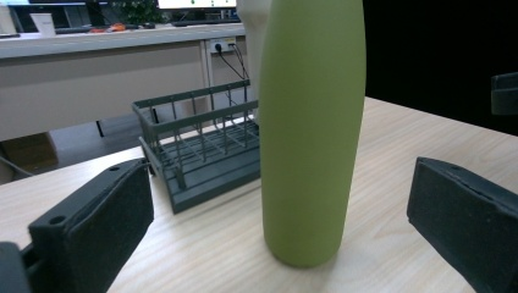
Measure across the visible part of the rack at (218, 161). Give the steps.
Physical span ≈ 13.7 cm
Edge pixels: (192, 91), (215, 195)
Span in the image = √((215 − 192)² + (195 − 91)²) = 107 px
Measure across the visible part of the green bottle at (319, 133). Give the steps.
Physical span ≈ 6.3 cm
Edge pixels: (260, 133), (358, 133)
Span in the image = 358 − 260 = 98 px
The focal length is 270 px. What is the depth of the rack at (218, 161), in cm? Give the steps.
Depth = focal length × physical span / span in the image = 270 × 13.7 / 107 = 34.6 cm
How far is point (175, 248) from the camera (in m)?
0.244
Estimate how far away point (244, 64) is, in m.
1.701
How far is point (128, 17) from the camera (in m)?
3.362
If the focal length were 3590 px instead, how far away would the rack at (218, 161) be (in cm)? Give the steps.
Depth = focal length × physical span / span in the image = 3590 × 13.7 / 107 = 459.7 cm
